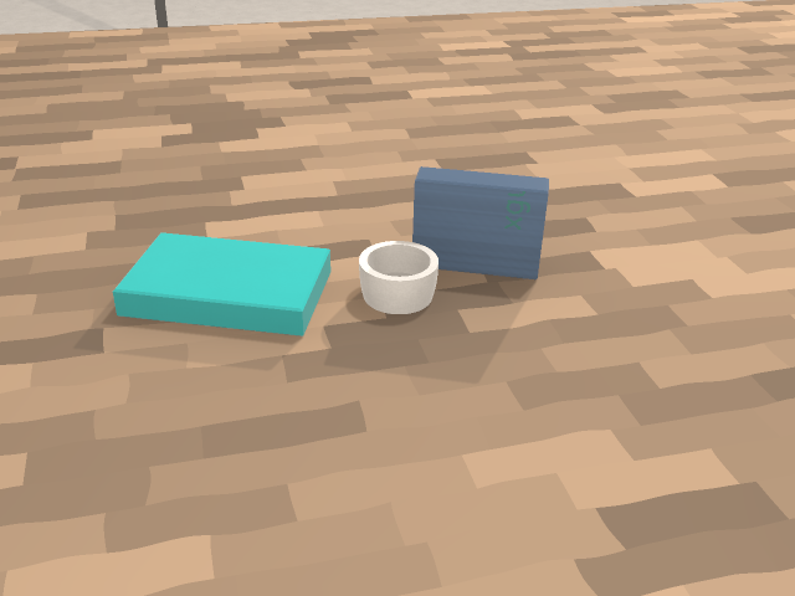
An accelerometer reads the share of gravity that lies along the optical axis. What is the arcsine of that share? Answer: 33°.
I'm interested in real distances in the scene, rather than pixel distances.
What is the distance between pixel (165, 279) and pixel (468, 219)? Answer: 11.7 cm.
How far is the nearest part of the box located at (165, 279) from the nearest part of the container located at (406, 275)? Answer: 1.4 cm.
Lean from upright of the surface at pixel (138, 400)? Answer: 90°.
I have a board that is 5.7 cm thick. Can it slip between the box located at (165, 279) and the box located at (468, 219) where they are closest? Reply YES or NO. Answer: NO.
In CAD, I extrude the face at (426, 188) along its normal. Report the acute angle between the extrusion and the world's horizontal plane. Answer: 2°.
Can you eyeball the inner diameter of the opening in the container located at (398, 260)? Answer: 2.4 cm.
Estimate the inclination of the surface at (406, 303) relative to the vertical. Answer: 9°.
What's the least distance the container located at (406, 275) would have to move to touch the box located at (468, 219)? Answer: 0.7 cm.
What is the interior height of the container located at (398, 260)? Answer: 1.2 cm.
